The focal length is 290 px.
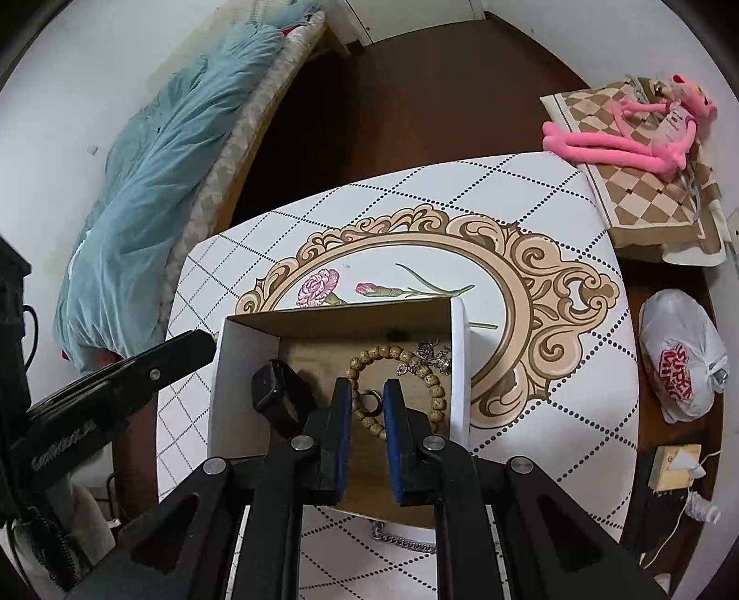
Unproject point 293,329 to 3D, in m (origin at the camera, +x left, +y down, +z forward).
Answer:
(0.061, 0.023, 0.227)

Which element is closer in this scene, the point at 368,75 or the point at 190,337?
the point at 190,337

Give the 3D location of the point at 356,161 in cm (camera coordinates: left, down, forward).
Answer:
(4.9, -52.4, 99.3)

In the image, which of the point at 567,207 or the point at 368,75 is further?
the point at 368,75

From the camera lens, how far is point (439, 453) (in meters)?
0.071

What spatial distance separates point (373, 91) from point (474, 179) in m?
1.309

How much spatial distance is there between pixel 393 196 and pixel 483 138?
0.784 metres

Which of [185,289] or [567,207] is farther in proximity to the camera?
[185,289]

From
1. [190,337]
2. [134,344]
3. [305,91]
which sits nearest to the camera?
[190,337]

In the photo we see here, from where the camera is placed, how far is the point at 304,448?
0.075m

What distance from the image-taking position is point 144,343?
35.0cm

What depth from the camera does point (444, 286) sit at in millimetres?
221

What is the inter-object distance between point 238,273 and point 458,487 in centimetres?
34.6

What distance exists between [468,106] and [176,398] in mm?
1243

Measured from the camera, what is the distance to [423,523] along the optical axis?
0.346 ft

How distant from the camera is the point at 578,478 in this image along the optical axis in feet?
0.422

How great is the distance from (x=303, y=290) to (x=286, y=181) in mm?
1028

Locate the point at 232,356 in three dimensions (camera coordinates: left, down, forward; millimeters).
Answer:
(111, 44, 211)

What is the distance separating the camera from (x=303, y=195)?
1043 mm

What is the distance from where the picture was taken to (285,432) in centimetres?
19.1

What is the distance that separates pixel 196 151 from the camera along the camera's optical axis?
0.462 meters

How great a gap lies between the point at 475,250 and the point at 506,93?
1.111 metres

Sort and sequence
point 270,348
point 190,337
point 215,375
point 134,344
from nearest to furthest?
point 190,337 → point 215,375 → point 270,348 → point 134,344
